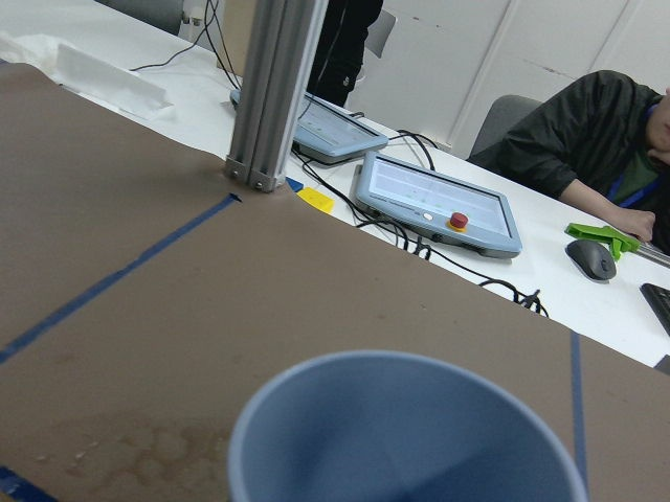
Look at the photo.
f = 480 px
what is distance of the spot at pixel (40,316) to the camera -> 13.6 inches
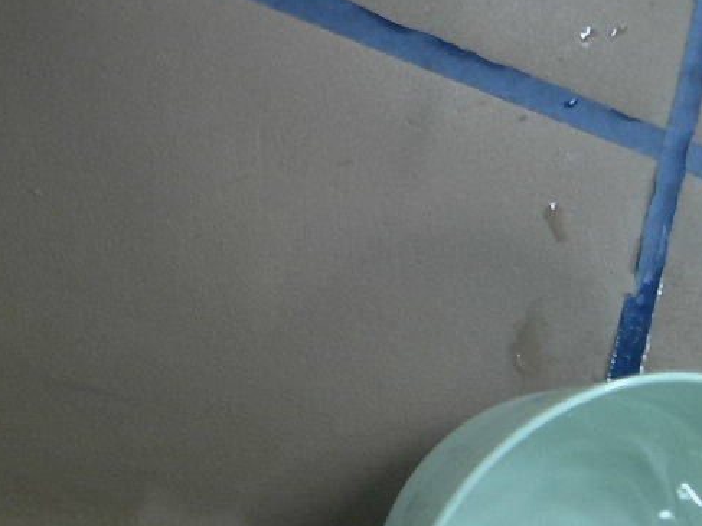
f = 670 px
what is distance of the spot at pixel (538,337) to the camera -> 7.5 inches
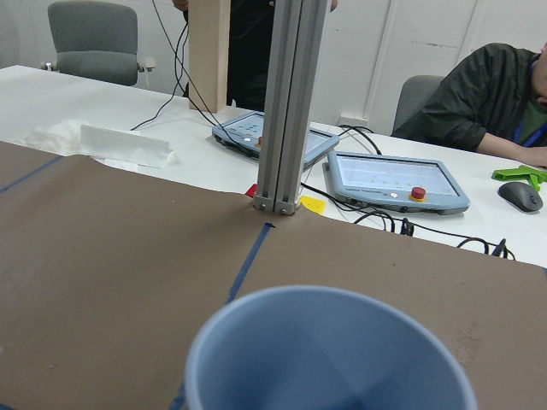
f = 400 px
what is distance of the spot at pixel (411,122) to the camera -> 53.8 inches
